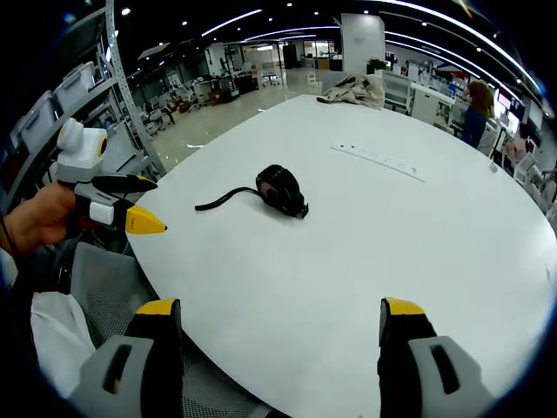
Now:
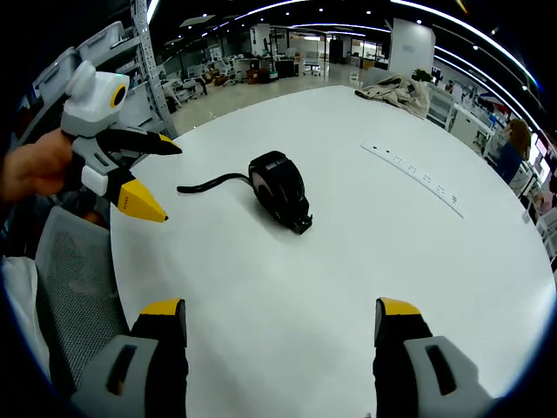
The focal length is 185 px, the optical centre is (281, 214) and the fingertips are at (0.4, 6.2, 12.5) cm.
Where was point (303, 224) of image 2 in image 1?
[303, 211]
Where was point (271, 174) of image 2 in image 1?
[275, 180]
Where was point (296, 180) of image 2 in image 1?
[293, 182]
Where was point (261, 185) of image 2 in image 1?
[269, 189]
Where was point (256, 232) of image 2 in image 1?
[269, 226]
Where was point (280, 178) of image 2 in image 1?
[283, 182]
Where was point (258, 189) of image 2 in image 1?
[266, 193]
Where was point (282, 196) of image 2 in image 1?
[286, 194]
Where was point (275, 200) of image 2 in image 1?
[281, 199]
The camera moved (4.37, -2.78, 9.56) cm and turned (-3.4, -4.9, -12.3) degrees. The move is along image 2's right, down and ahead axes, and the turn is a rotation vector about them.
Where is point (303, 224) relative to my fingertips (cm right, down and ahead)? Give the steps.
Same point in image 1: (303, 211)
Lens distortion: small
Corrected for the turn = (303, 211) rotated by (3.4, 4.9, 12.3) degrees = (321, 207)
Disparity in x = 321 - 303 = 18 px
Pixels from centre = 321 - 281 = 40 px
Depth = (focal length × move right - pixels from centre × move ahead) / disparity = (185 × 4.37 - 40 × 9.56) / 18 = (808.45 - 382.4) / 18 = 426.05 / 18 = 23.7 cm
Right of the camera = (x - centre x) × depth / focal length = (303 - 281) × 23.7 / 185 = 2.8 cm
Down from the camera = (y - centre y) × depth / focal length = (224 - 214) × 23.7 / 185 = 1.3 cm
Offset = (right, down, depth) - fingertips = (2.8, 1.3, 23.7) - (0.4, 6.2, 12.5) = (2.4, -4.9, 11.2) cm
If I closed now, would that point be between the fingertips? no
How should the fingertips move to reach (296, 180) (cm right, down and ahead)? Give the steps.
Same point in image 1: (293, 182)
Lens distortion: small
Corrected for the turn = (293, 182) rotated by (3.4, 4.9, 12.3) degrees = (317, 175)
Disparity in x = 317 - 296 = 21 px
Pixels from centre = 317 - 281 = 36 px
Depth = (focal length × move right - pixels from centre × move ahead) / disparity = (185 × 4.37 - 36 × 9.56) / 21 = (808.45 - 344.16) / 21 = 464.29 / 21 = 22.1 cm
Right of the camera ≈ 1.7 cm
Down from the camera ≈ -4.2 cm
Offset = (right, down, depth) - fingertips = (1.7, -4.2, 22.1) - (0.4, 6.2, 12.5) = (1.3, -10.4, 9.6) cm
If I closed now, would that point be between the fingertips? no
